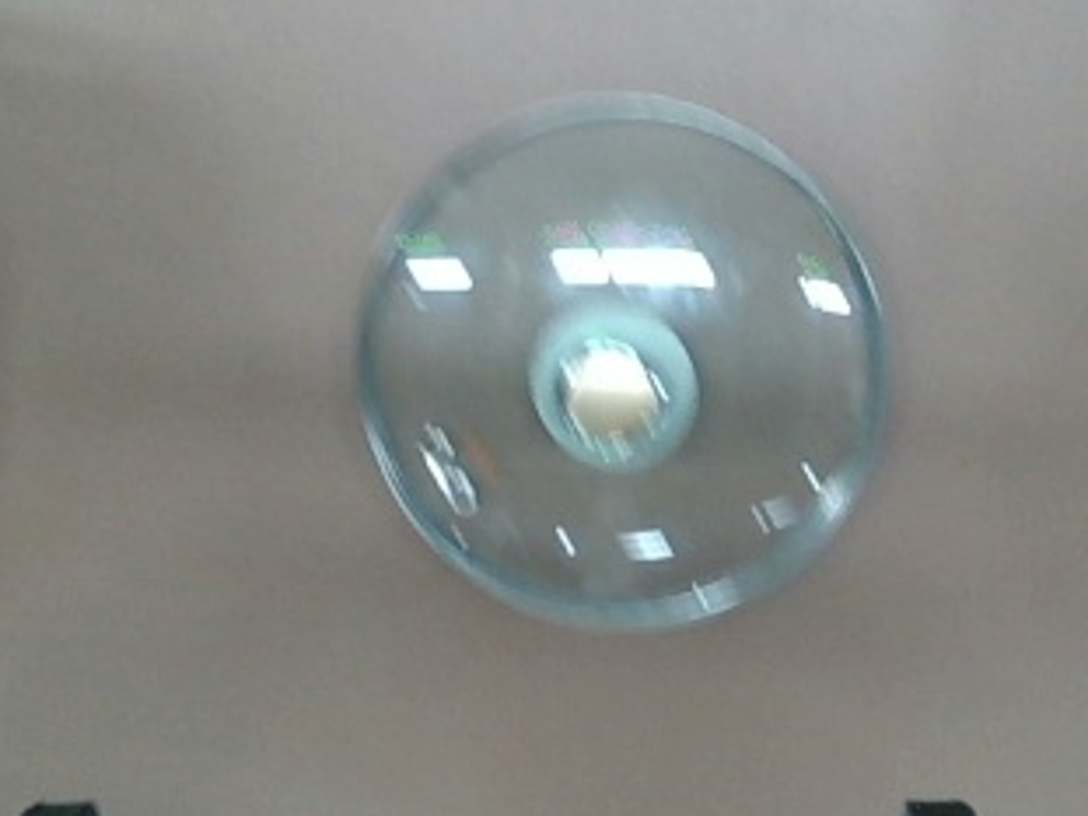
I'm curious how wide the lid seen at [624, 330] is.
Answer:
I'd put it at 237 mm.
